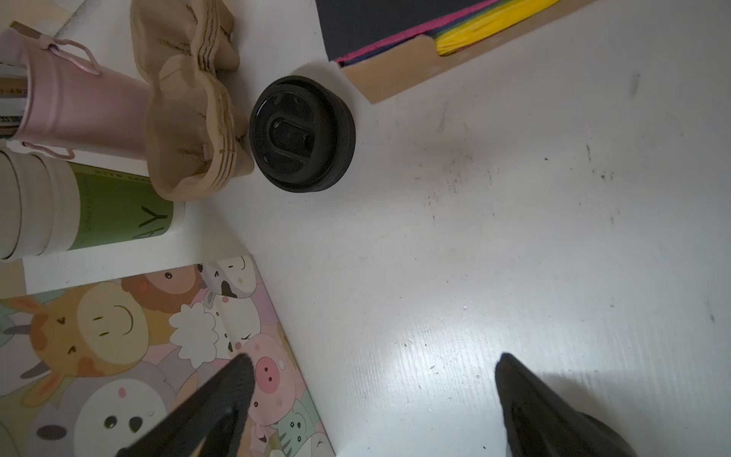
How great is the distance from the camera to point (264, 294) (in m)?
0.267

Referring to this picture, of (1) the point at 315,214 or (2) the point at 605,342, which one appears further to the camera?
(1) the point at 315,214

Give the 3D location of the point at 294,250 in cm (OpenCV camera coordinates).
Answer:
(-8.0, 2.7, 25.8)

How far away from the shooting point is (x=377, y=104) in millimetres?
221

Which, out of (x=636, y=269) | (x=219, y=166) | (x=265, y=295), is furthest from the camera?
(x=265, y=295)

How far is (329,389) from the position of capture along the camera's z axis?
0.247 metres

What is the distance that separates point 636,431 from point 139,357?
1.041 feet

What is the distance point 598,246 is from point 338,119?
20.1 cm

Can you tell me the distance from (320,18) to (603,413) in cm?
30.5

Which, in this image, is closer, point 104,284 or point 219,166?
point 104,284

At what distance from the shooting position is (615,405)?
0.547ft

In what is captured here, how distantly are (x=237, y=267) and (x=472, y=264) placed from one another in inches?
8.70

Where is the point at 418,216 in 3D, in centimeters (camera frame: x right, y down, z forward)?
(3.7, -0.5, 21.1)

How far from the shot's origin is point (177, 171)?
0.857ft

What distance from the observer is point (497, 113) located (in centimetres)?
18.8

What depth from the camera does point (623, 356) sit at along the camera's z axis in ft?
0.540

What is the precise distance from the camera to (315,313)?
0.251 meters

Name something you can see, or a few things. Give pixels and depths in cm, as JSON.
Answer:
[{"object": "pink cup", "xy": [79, 103], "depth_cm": 24.3}]
